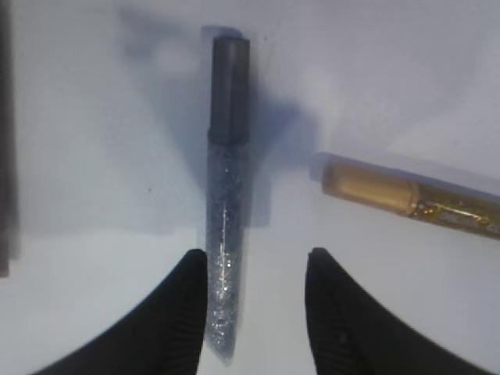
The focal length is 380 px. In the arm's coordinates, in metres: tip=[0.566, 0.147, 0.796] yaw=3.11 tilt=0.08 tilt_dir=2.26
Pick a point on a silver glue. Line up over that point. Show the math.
Silver glue: pixel (225, 235)
Spot straight below the gripper: (252, 224)
Gap right in the picture ≈ -0.010 m
Gap up in the picture ≈ 0.001 m
Picture right, in the arm's axes = (cos(yaw), sin(yaw)) = (cos(3.11), sin(3.11)) = (-1.000, 0.032)
Picture up, in the arm's axes = (-sin(yaw), cos(yaw)) = (-0.032, -1.000)
Move = gap right · picture right + gap up · picture up = -0.010 · (-1.000, 0.032) + 0.001 · (-0.032, -1.000) = (0.010, -0.001) m
Goal = tip + move = (0.566, 0.147) + (0.010, -0.001) = (0.576, 0.146) m
Distance to move = √(0.010² + (-0.001)²) = 0.010 m
Lined up before the move (within 0.02 m)? 0.010 < 0.02, so yes
